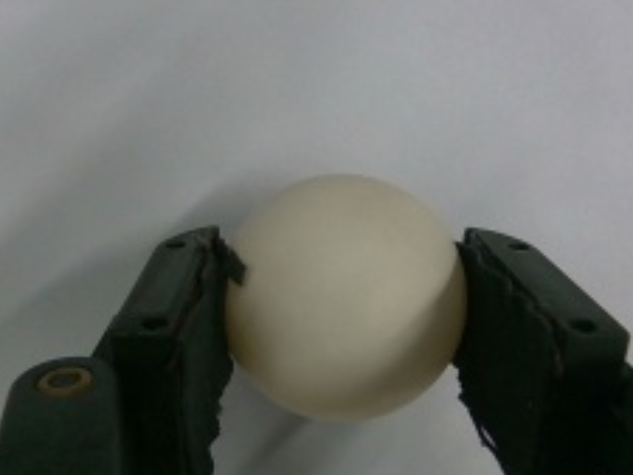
Ignore everything else; how wide is the ball at pixel <347, 299>?
A. 9cm B. 3cm C. 5cm D. 14cm
B. 3cm
